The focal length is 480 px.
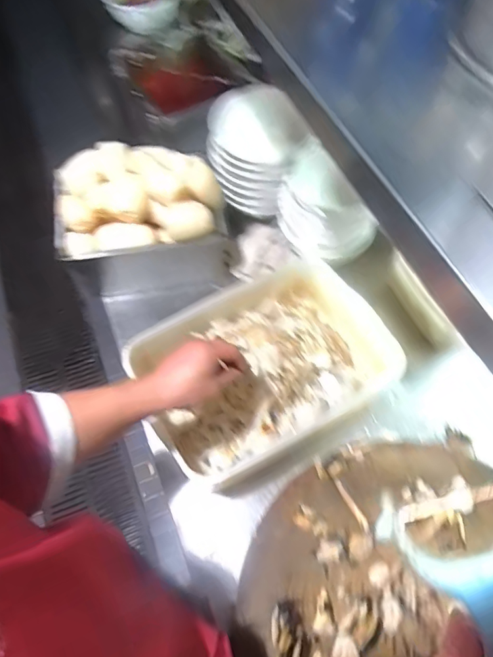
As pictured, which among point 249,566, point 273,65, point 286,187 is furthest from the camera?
point 273,65

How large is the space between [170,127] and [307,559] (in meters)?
0.920

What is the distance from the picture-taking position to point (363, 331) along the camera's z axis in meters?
0.846

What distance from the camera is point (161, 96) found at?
3.935 ft

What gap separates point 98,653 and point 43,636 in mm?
49

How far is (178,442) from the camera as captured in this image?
28.36 inches

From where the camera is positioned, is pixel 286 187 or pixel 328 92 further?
pixel 286 187

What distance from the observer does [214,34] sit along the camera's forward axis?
121.9 centimetres

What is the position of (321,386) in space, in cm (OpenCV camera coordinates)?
(12.2, 9.6, 76.4)

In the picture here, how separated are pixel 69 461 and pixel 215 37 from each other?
1.117 meters

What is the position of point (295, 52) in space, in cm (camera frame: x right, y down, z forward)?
(5.9, -32.3, 59.7)

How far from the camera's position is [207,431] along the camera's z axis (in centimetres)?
72.0

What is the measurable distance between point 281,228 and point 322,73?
1.184 ft

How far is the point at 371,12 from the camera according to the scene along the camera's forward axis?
54.1 centimetres

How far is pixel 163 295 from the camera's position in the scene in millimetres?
951

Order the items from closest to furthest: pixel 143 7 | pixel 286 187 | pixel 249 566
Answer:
pixel 249 566
pixel 286 187
pixel 143 7

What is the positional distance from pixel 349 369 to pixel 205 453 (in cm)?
27.7

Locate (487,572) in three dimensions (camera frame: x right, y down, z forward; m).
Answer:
(0.096, 0.098, 0.183)

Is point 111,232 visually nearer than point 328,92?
No

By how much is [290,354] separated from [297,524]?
26.9cm

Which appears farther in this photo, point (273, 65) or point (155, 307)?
point (273, 65)

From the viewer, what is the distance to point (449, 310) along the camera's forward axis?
2.210 ft

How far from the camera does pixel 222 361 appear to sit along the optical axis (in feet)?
1.983
